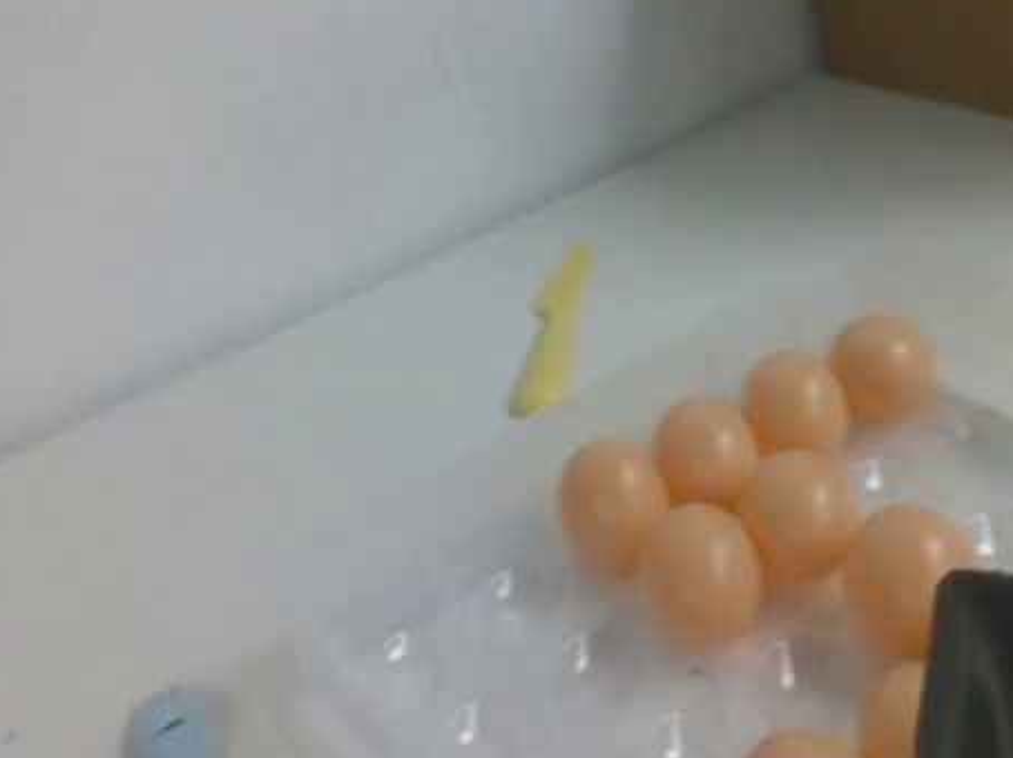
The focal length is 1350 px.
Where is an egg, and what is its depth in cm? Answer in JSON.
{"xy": [701, 582], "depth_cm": 46.3}
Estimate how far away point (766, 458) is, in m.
0.518
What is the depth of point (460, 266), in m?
0.859
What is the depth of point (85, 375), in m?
0.788
